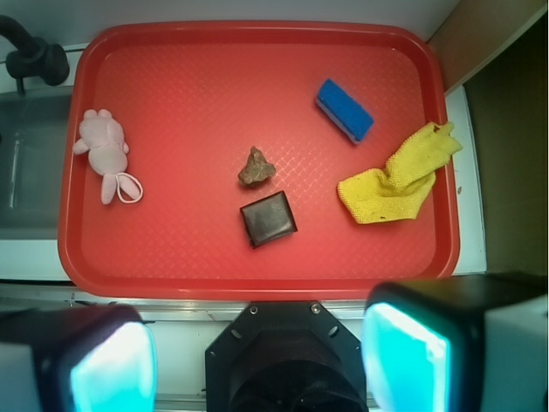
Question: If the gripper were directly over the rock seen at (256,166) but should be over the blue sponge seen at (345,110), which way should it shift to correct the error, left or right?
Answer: right

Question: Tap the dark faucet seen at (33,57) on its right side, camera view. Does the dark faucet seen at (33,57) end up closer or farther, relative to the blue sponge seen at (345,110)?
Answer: farther

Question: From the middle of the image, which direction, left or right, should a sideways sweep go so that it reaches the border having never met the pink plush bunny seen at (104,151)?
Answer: right

